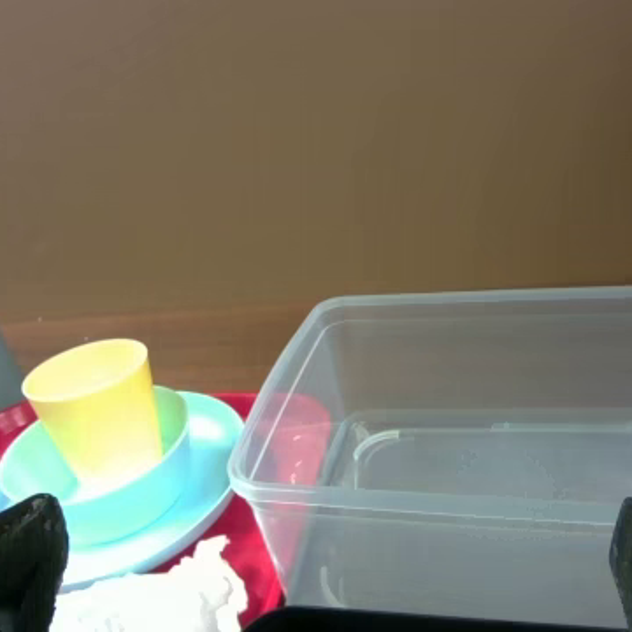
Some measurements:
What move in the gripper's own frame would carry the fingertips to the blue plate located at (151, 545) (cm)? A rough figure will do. left: 11 cm, down: 19 cm, forward: 17 cm
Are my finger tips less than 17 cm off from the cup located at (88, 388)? no
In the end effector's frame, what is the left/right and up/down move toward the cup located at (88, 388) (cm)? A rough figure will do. left: 16 cm, down: 12 cm
